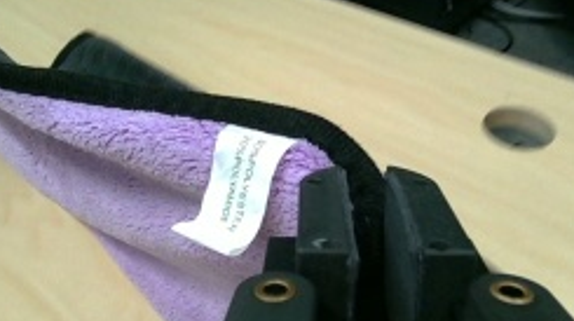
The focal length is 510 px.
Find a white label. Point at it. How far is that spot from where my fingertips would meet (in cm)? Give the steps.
Where the fingertips would meet: at (353, 200), depth ≈ 11.2 cm
White label: at (235, 186), depth ≈ 11.7 cm
Ahead = object depth - fingertip depth = 11.7 - 11.2 = 0.5 cm
Right of the fingertips ≈ -2.7 cm
Down from the fingertips ≈ -0.3 cm
Straight-line distance = sqrt(ahead^2 + right^2 + down^2) = sqrt(0.5^2 + (-2.7)^2 + (-0.3)^2) = 2.8 cm
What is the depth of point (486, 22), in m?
1.905
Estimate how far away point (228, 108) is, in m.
0.116
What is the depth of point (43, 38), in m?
0.482
